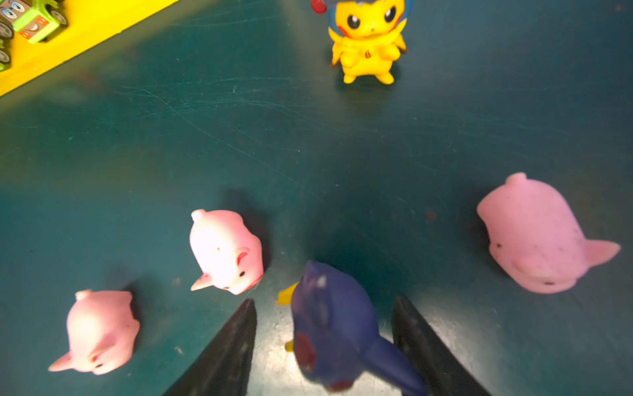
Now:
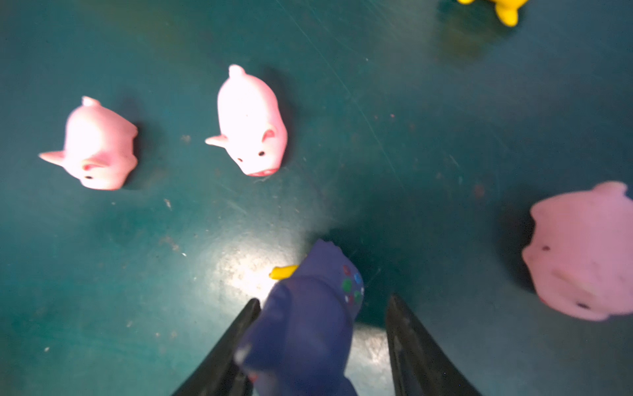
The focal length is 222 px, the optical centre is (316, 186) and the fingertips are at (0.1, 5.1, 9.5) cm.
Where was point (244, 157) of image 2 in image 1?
[229, 284]
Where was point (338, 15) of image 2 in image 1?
[264, 127]
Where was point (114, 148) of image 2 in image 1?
[115, 325]
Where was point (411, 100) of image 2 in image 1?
[346, 166]
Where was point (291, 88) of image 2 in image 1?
[249, 199]
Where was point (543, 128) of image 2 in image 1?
[453, 143]
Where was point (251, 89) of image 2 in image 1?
[215, 225]
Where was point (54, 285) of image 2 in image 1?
out of view
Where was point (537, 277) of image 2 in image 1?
[506, 271]
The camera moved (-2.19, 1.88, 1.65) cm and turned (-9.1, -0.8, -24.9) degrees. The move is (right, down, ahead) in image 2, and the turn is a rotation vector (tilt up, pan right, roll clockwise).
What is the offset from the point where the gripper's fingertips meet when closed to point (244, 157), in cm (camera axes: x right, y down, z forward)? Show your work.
Same point in image 1: (229, 284)
Lens distortion: small, but non-square pixels can throw off triangulation
Depth ≈ 10.4 cm
Right of the camera = (x − centre x) × depth ÷ focal length = (244 − 316) × 10.4 ÷ 222 = -3.4 cm
Down from the camera = (y − centre y) × depth ÷ focal length = (157 − 186) × 10.4 ÷ 222 = -1.4 cm
Offset = (right, down, depth) − fingertips = (-3.4, -1.4, 10.4) − (0.1, 5.1, 9.5) = (-3.5, -6.5, 0.9) cm
Between the fingers? no
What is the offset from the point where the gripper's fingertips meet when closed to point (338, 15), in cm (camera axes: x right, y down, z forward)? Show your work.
Same point in image 1: (264, 127)
Lens distortion: small, but non-square pixels can throw off triangulation
Depth ≈ 12.2 cm
Right of the camera ≈ 1.2 cm
Down from the camera ≈ -8.7 cm
Offset = (right, down, depth) − fingertips = (1.2, -8.7, 12.2) − (0.1, 5.1, 9.5) = (1.1, -13.8, 2.7) cm
Between the fingers? no
